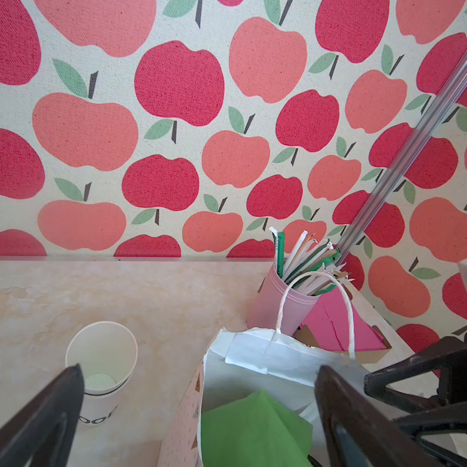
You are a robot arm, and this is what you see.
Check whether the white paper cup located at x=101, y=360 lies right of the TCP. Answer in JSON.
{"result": false}
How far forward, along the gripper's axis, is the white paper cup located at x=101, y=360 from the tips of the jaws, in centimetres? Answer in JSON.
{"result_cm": 21.1}
